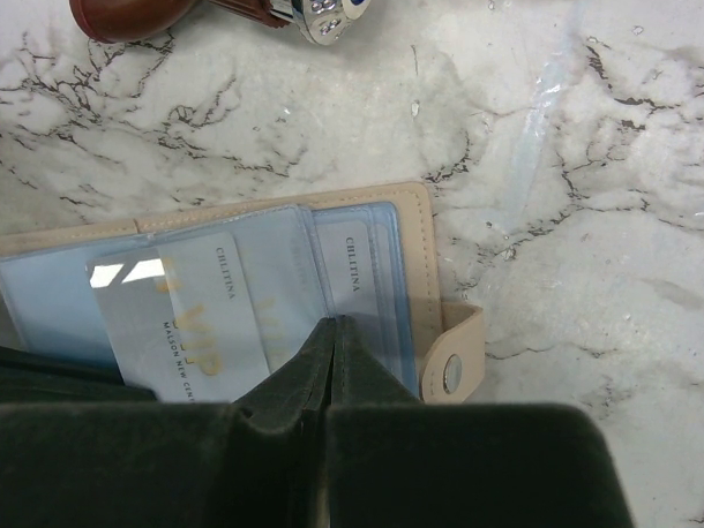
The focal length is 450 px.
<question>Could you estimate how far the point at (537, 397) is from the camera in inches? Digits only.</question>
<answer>6.1</answer>
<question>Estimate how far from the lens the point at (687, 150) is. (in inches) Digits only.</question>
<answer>5.1</answer>
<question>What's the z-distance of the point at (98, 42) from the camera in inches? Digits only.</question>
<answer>6.0</answer>
